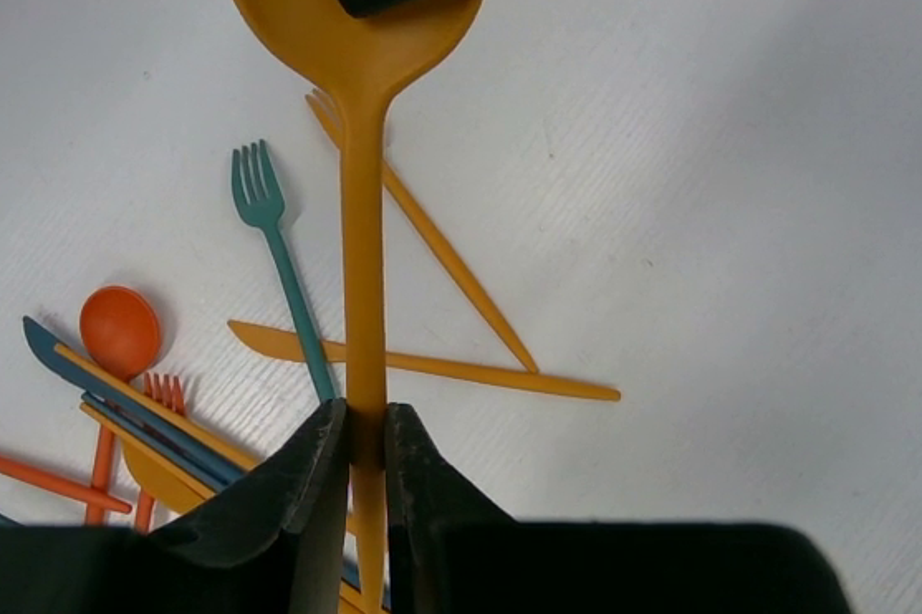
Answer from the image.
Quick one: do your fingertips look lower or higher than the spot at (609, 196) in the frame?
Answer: In the frame, the fingertips appear lower than the spot at (609, 196).
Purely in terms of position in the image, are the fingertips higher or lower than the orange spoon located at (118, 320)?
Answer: The fingertips are lower in the image.
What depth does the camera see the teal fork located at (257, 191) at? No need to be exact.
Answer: 12 inches from the camera.
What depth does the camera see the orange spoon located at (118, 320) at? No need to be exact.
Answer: 12 inches from the camera.
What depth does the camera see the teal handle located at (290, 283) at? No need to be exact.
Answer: 12 inches from the camera.
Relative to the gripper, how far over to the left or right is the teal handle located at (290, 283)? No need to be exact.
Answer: About 2 inches left.
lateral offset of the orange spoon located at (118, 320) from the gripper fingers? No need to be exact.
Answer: Best guess: 5 inches left.
